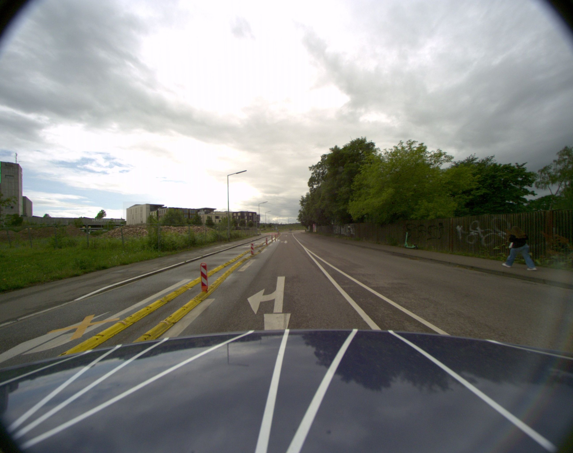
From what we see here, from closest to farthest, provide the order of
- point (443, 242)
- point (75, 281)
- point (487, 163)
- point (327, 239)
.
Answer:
point (75, 281) → point (443, 242) → point (327, 239) → point (487, 163)

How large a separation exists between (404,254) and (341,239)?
1509 cm

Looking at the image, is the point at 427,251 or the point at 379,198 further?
the point at 379,198

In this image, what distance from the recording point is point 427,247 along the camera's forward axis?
520 inches

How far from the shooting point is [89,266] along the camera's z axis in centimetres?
796

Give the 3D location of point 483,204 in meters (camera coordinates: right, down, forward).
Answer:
(44.75, -5.49, 45.96)

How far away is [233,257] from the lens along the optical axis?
12356 millimetres

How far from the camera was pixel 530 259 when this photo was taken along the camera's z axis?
6814 mm

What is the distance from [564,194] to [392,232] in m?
60.9

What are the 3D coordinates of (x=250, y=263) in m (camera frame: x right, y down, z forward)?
(-1.81, 1.73, 9.91)

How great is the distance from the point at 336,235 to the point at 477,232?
2149 cm

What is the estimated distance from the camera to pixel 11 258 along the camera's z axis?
458 inches

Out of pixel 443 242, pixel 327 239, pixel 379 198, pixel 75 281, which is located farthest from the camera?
pixel 327 239

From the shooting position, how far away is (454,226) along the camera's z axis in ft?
37.1

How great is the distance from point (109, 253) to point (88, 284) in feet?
25.9

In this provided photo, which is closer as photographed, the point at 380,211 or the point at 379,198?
the point at 379,198

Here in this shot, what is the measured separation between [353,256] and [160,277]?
9868mm

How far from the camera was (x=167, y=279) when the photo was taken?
23.9ft

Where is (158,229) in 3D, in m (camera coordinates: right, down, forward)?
(-8.06, 0.02, 12.55)

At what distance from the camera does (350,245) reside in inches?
773

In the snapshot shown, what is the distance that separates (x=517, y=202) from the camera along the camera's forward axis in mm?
42892

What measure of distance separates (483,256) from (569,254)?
10.9 feet

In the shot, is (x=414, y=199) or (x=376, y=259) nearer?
(x=376, y=259)
